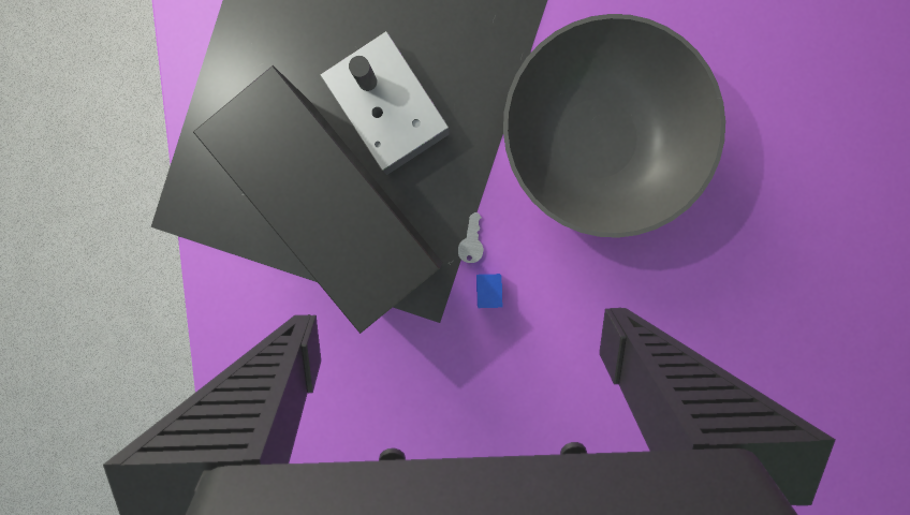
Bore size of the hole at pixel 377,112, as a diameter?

0.8 cm.

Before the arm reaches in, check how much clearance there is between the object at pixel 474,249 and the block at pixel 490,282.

0.9 cm.

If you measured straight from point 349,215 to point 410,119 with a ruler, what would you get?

9.7 cm.

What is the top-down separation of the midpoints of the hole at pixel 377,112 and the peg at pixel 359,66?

2.2 cm.

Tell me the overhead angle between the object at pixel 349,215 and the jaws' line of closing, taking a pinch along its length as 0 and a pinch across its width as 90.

52°.

